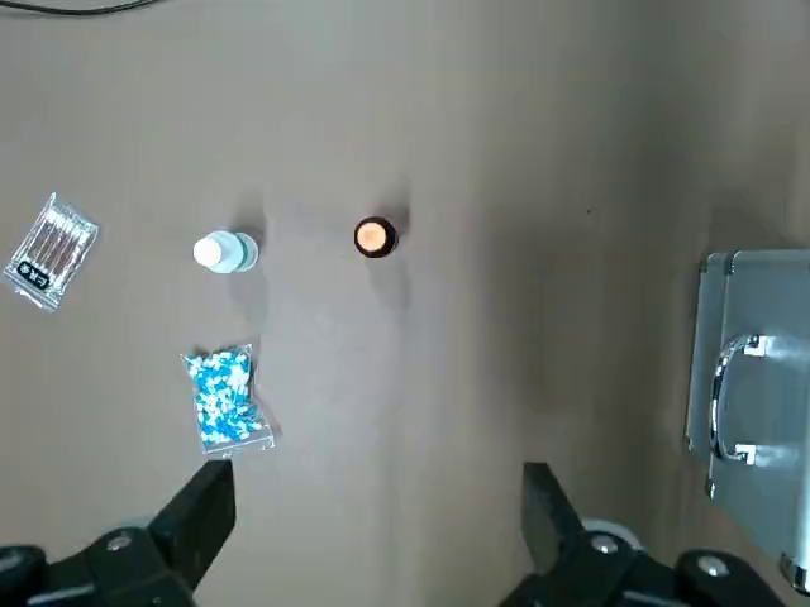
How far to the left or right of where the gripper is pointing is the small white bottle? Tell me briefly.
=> It comes to 7.5 inches to the left.
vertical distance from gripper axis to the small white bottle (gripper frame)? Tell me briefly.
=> That's 2.6 inches up, gripper frame.
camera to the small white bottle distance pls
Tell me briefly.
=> Its depth is about 20.2 inches.
